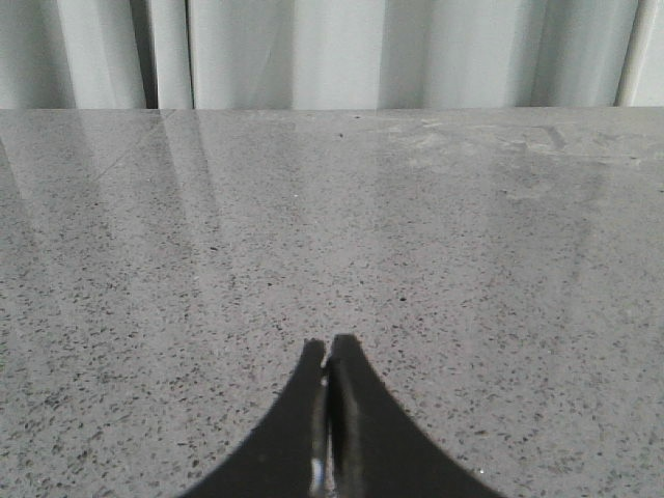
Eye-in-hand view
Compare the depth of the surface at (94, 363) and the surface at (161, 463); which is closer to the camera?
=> the surface at (161, 463)
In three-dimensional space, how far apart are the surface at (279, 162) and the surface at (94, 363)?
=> 0.283 metres
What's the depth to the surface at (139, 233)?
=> 0.346 metres
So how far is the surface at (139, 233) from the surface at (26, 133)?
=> 0.314 metres
